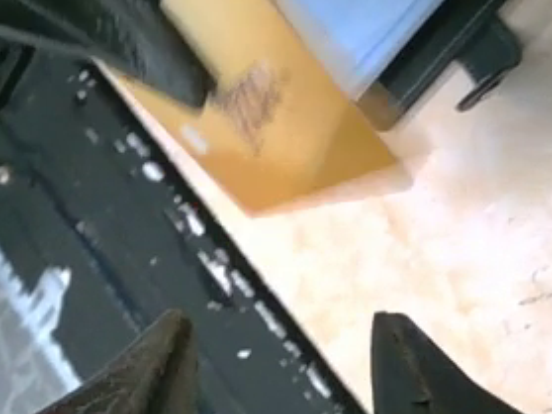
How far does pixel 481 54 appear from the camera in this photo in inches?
11.95

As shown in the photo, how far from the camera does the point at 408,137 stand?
0.327 meters

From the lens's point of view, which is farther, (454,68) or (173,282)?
(173,282)

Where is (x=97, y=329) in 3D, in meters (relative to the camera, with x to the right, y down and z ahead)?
(-0.088, 0.061, 0.426)

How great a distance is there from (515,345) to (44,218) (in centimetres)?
25.0

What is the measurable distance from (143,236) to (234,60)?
0.246 metres

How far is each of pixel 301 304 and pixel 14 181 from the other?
18.4cm

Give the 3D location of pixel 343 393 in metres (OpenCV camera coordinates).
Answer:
(0.028, 0.077, 0.355)

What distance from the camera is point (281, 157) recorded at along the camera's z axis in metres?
0.187

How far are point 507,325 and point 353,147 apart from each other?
16.1 centimetres

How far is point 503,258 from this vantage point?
0.310 metres

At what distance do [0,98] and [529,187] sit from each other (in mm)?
283

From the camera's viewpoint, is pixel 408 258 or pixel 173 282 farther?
pixel 173 282

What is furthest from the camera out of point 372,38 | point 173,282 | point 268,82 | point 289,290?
point 173,282

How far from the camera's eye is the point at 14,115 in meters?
0.454

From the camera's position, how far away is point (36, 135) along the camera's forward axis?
1.460 feet

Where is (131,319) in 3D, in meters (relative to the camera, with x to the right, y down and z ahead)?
(-0.069, 0.054, 0.414)

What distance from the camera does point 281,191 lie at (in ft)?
0.648

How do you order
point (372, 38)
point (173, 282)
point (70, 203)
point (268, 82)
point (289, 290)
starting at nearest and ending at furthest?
1. point (268, 82)
2. point (372, 38)
3. point (289, 290)
4. point (173, 282)
5. point (70, 203)

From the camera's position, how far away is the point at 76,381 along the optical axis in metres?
0.441

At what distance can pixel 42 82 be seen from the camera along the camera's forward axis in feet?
1.445

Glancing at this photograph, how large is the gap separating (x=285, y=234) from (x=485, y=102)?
104 millimetres

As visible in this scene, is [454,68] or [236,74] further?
[454,68]
